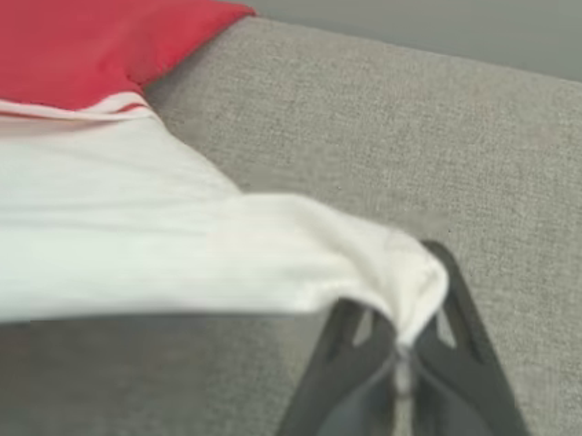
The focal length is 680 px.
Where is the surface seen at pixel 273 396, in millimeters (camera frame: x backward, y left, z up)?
(-192, 5, -50)

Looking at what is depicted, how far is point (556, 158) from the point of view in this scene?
256 mm

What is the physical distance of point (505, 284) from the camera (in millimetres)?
220

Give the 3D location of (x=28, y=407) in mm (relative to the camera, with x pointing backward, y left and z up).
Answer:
(-191, 69, -51)

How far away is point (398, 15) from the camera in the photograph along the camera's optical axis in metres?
0.503

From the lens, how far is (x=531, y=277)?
0.728 ft

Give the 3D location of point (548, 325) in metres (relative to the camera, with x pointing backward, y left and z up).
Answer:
(-0.211, -0.084, -0.035)

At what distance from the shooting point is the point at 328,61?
0.931 feet

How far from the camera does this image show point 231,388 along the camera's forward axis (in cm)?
19.4

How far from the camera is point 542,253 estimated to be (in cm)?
22.7

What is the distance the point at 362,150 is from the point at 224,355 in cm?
9.6

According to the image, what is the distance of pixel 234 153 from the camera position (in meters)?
0.248

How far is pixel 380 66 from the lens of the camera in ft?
0.932
